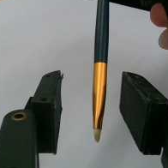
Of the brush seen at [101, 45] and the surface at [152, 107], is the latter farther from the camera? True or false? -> false
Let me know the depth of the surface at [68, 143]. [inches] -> 7.3 inches
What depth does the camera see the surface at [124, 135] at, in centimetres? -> 20.1 centimetres
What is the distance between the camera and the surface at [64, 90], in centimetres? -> 23.9 centimetres
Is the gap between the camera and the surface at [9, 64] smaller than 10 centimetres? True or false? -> false
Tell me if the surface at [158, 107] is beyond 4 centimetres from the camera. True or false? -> true
